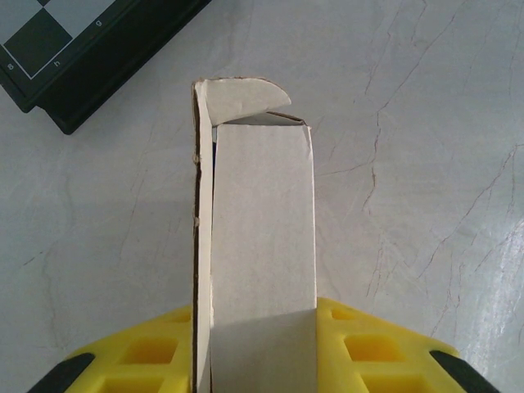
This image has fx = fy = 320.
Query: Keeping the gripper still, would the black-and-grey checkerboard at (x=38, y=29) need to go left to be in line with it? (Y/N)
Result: N
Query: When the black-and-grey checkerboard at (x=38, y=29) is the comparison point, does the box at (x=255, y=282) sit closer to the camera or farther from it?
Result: Closer
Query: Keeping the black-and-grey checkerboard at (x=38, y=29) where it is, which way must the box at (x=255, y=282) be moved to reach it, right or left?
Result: Left
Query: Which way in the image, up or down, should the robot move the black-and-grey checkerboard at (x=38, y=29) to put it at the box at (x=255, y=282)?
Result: Down
